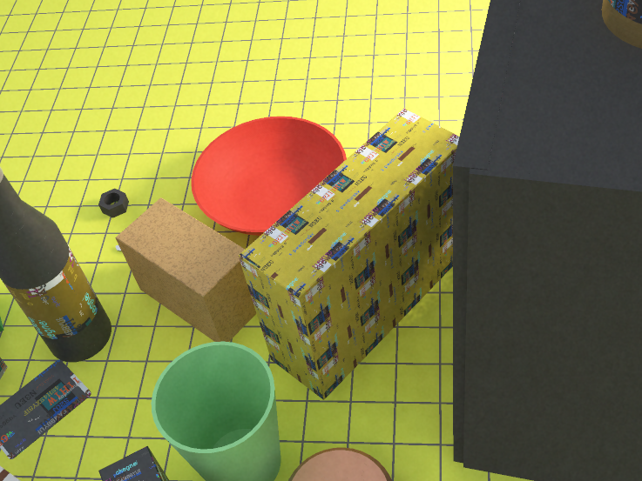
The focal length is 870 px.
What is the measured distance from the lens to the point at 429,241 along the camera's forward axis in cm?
74.0

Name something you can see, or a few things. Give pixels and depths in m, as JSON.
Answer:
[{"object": "box", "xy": [355, 252], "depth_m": 0.649}, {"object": "nut", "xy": [111, 199], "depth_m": 0.908}, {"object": "bottle", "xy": [37, 266], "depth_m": 0.687}]

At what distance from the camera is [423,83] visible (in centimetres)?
97.0

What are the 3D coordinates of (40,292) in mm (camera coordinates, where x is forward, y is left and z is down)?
(708, 229, 43)

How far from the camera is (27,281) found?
69.5 cm

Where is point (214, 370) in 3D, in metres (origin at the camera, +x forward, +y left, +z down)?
(0.668, 0.082, 0.101)

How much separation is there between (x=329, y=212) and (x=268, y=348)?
5.98 inches

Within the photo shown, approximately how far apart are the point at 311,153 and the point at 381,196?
0.244 metres

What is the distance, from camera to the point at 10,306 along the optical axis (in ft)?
2.758

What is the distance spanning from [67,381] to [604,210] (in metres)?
0.531

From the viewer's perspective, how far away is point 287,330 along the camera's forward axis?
0.681 m

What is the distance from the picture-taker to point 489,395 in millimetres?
585

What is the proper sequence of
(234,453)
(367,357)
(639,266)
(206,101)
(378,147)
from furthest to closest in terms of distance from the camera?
(206,101), (367,357), (378,147), (234,453), (639,266)

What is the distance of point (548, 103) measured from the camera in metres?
0.445

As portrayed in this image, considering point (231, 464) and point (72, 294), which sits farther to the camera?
point (72, 294)

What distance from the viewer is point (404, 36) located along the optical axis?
1.024m

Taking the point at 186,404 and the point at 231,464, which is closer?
the point at 231,464

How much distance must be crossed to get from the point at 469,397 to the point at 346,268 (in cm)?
13.2
